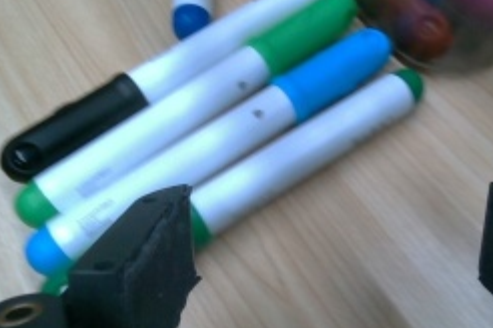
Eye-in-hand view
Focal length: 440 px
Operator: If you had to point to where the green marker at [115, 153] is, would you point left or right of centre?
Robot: left
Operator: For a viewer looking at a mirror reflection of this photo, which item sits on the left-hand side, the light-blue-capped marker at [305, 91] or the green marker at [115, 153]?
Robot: the light-blue-capped marker
